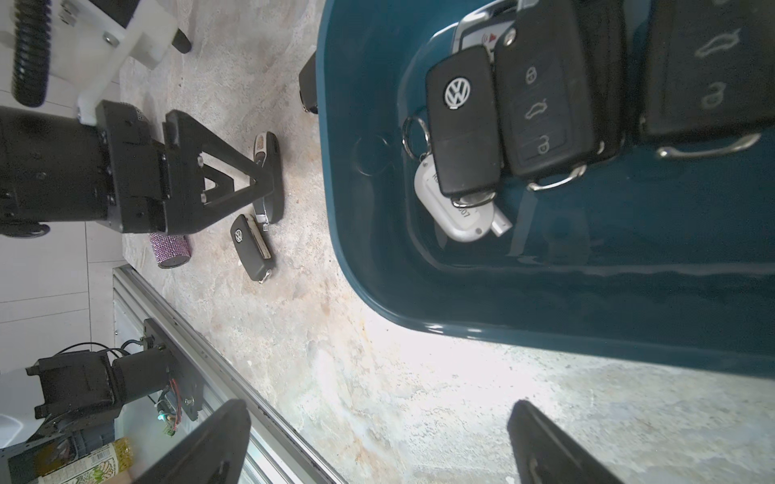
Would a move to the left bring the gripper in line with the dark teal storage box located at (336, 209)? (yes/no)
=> Yes.
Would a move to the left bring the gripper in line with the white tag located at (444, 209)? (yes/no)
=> No.
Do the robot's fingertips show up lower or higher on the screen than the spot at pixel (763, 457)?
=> Higher.
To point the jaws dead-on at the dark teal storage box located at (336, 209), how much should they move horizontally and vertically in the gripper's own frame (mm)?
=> Left: 23 mm, then up: 43 mm.
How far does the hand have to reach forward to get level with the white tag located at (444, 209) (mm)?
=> 91 mm.
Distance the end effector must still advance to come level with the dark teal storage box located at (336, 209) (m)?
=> 0.073 m.
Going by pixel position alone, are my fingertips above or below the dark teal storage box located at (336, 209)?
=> Below.
